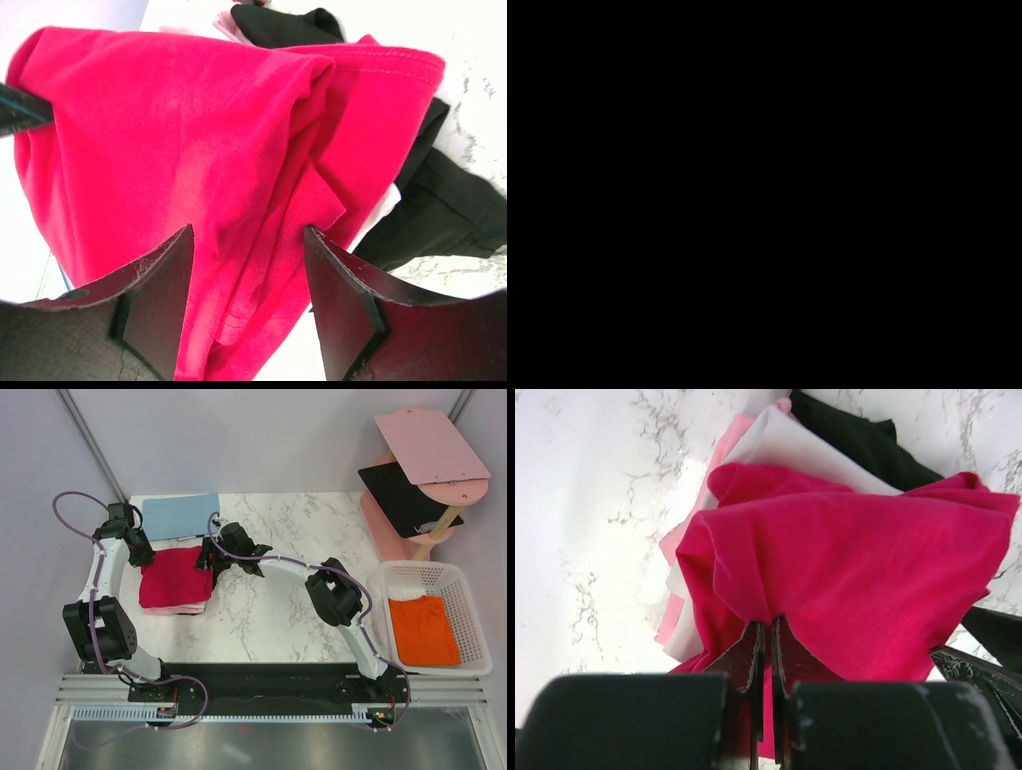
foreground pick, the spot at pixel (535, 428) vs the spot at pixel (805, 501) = The spot at pixel (805, 501).
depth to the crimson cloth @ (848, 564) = 16.2 cm.
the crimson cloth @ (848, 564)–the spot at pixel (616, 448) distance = 19.5 cm.
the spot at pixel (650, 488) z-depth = 24.7 cm.
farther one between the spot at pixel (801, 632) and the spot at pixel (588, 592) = The spot at pixel (588, 592).
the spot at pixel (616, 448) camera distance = 23.3 cm.
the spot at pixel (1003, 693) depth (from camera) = 18.4 cm.
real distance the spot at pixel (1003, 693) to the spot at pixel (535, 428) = 35.8 cm.
